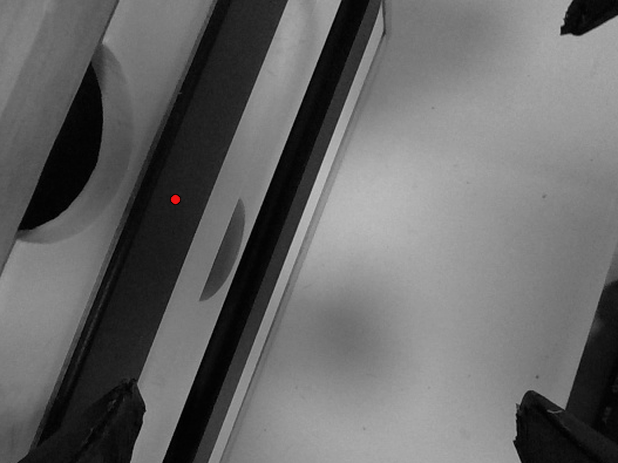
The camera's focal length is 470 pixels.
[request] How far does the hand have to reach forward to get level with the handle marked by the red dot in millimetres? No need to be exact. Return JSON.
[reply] {"answer_mm": 35}
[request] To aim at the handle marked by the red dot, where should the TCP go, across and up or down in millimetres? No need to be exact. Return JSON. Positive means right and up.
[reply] {"right_mm": -35, "up_mm": 30}
